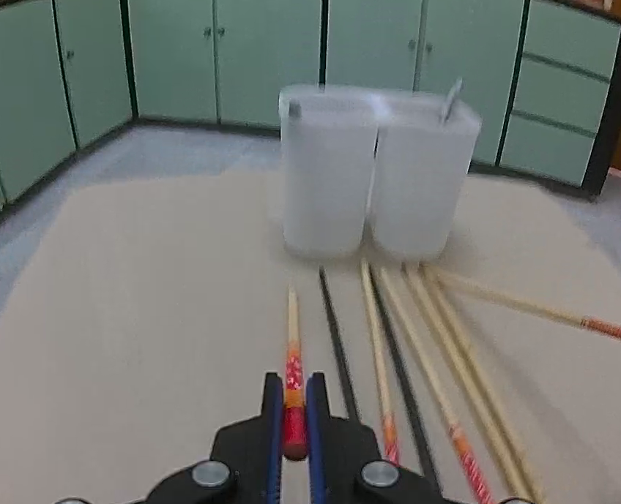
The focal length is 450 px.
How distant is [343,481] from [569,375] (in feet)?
0.866

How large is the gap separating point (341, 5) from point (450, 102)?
138.6 cm

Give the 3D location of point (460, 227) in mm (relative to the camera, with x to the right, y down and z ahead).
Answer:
(146, -24, 419)

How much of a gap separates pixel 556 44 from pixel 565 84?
0.503ft

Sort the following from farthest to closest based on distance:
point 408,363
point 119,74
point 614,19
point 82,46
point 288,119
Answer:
point 119,74 > point 82,46 > point 614,19 > point 288,119 > point 408,363

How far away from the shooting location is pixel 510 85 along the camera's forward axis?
1.468m

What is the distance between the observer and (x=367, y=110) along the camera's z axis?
34.2 centimetres

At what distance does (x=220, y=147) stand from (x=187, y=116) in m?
0.311

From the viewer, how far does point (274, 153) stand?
176.8cm

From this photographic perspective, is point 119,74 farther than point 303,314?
Yes

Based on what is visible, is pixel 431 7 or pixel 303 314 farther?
pixel 431 7

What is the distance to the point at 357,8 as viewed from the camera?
1.482m

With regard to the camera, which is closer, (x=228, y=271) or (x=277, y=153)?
(x=228, y=271)

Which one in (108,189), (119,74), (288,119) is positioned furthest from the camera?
(119,74)

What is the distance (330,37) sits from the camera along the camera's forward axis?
157.9 cm

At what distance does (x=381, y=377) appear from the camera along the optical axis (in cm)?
26.7

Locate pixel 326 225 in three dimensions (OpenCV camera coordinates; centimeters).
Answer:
(1.3, -2.1, 35.4)

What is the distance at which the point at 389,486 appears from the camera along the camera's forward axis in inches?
2.91

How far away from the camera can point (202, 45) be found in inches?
68.39

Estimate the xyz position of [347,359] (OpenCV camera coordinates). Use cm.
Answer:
(2.4, 6.9, 28.2)

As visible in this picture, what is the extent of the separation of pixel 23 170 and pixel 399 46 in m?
1.446

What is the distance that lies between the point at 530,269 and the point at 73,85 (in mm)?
1789

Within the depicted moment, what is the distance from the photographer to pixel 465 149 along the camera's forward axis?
1.038 feet
